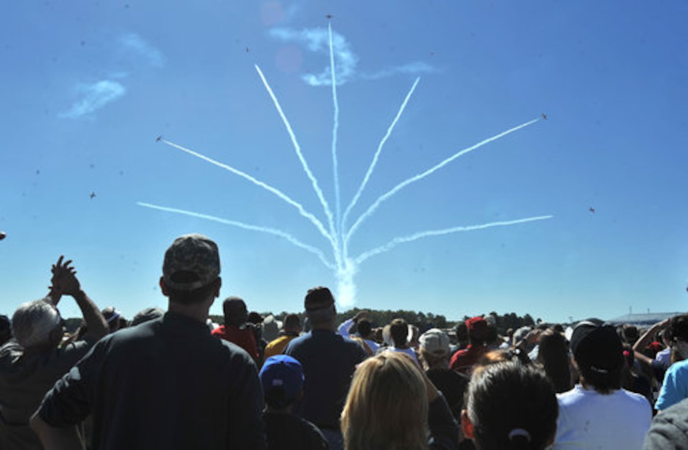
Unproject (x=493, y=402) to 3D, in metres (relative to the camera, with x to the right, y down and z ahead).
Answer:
(0.64, 0.76, 2.41)

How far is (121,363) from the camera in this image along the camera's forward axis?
2.79 meters

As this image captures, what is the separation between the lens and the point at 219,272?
3092 mm

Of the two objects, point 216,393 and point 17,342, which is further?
point 17,342

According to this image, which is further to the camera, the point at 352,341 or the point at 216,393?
the point at 352,341

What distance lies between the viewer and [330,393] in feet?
17.3

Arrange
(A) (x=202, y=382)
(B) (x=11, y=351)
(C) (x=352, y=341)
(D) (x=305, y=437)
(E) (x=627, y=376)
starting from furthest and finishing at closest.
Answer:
(E) (x=627, y=376), (C) (x=352, y=341), (B) (x=11, y=351), (D) (x=305, y=437), (A) (x=202, y=382)

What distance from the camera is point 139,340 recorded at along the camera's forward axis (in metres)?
2.82

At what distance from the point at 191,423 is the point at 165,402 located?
0.16m

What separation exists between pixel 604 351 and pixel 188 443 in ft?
9.15

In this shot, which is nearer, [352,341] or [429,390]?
[429,390]

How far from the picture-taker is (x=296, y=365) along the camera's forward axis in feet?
12.8

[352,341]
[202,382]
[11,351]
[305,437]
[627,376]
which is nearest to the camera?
[202,382]

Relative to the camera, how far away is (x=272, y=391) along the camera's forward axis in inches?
148

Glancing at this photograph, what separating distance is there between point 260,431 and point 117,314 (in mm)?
4140

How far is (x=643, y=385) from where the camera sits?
733 cm

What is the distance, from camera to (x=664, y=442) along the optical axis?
1.35 metres

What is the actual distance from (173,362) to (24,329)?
6.60 ft

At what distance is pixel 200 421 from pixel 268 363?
1.21m

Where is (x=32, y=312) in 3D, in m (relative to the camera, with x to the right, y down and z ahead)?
(-2.31, 0.65, 4.17)

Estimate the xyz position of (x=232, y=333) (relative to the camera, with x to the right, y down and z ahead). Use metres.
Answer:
(-1.37, 1.34, 6.91)

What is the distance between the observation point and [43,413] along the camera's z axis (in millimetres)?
2838

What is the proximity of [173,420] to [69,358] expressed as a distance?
72.1 inches
